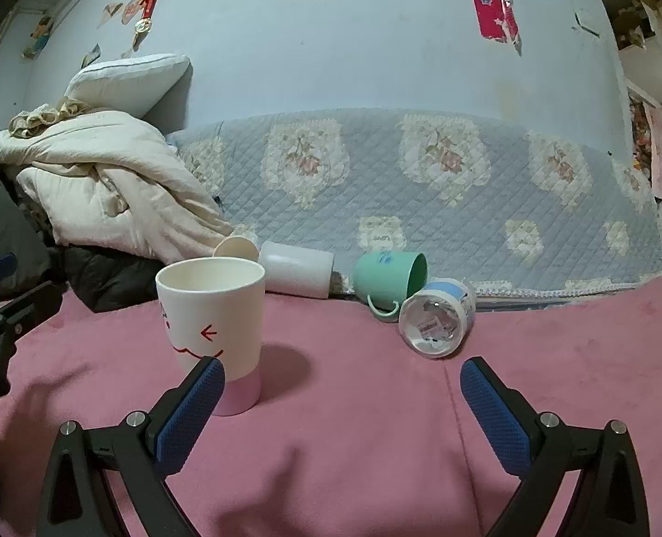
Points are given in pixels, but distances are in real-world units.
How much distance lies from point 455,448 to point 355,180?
1.597 feet

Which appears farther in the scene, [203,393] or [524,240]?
[524,240]

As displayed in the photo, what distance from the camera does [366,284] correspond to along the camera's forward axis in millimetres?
395

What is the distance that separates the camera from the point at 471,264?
47.1 centimetres

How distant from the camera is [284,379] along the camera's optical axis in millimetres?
238

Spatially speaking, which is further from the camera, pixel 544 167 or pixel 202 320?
pixel 544 167

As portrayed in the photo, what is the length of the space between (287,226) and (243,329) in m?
0.415

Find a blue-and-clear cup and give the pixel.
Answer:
(436, 324)

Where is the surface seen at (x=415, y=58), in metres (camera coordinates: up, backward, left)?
(0.516, -0.532, -0.198)

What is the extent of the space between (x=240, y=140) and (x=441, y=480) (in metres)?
0.691

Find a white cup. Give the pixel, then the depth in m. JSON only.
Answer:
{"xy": [296, 268], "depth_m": 0.413}

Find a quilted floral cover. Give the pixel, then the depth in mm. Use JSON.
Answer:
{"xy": [436, 187], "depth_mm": 509}

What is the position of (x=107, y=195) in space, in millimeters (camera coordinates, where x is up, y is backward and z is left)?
(118, -338, 357)

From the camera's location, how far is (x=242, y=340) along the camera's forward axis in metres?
0.173

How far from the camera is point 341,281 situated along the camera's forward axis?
0.478 metres

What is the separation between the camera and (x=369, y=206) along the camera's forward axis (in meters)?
0.535

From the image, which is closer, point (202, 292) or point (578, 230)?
point (202, 292)

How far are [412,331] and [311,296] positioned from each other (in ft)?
0.545

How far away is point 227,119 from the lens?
2.151 feet

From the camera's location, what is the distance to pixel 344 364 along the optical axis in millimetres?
271

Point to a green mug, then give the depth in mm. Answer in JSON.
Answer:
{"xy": [390, 280], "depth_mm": 372}
